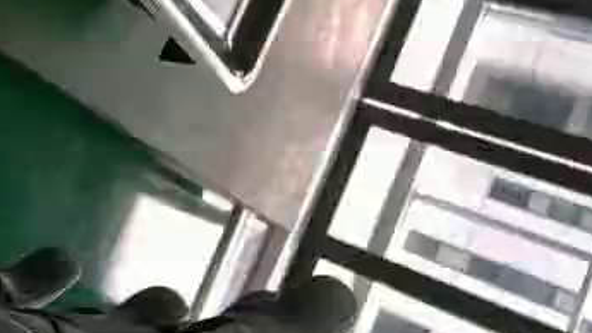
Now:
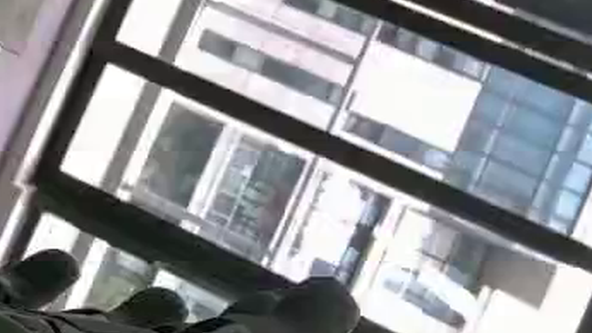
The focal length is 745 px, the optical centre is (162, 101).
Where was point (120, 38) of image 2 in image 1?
[332, 233]
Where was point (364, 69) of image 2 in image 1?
out of view
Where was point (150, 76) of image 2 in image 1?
[363, 271]
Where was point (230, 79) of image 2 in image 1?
[452, 275]
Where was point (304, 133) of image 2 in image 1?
out of view
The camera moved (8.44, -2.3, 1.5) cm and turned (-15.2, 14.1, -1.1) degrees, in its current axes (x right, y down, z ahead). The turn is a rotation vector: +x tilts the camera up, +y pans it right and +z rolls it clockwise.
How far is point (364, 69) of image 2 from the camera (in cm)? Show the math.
In image 1: out of view, so can't triangulate
Depth ≈ 294.6 cm
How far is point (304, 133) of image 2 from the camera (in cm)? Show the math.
In image 1: out of view, so can't triangulate
Depth ≈ 293.2 cm
